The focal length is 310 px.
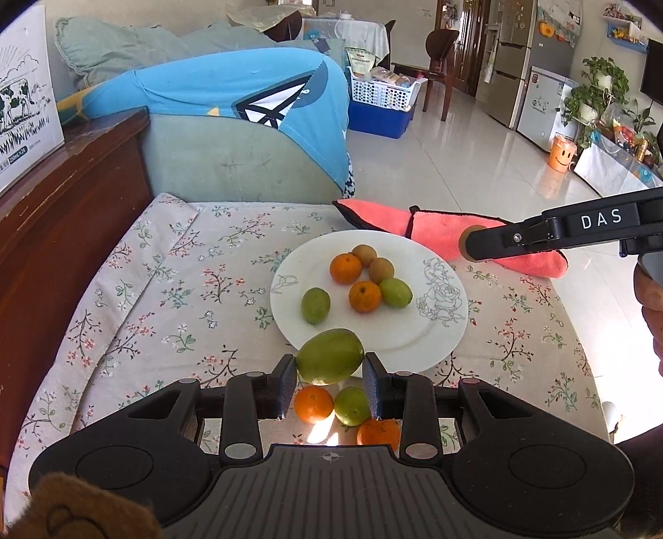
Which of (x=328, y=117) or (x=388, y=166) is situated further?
(x=388, y=166)

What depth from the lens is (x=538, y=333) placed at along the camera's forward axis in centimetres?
30.2

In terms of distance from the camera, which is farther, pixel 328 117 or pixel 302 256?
pixel 328 117

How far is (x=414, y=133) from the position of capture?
5.873 feet

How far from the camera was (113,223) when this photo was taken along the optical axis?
0.325 m

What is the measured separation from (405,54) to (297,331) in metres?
3.057

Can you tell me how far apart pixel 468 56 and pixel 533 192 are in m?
3.912

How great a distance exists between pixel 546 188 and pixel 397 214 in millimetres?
1696

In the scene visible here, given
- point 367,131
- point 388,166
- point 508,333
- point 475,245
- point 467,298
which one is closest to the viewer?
point 475,245

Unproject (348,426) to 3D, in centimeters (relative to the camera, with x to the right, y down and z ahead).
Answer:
(1.3, 11.0, 22.8)

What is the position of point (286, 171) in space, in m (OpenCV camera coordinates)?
(-0.067, -0.171, 0.432)

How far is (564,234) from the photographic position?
0.358ft

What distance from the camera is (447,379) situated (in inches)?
10.17

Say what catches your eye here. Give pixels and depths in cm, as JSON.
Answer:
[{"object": "green fruit", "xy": [352, 406], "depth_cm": 21.5}, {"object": "blue garment", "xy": [232, 108], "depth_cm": 35.6}, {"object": "white plate", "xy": [414, 331], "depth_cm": 29.1}]

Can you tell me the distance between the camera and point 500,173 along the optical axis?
1.508m

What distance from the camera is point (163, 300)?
312 millimetres

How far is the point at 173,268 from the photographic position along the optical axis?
1.162 feet

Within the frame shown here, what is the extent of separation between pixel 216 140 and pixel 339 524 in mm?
463
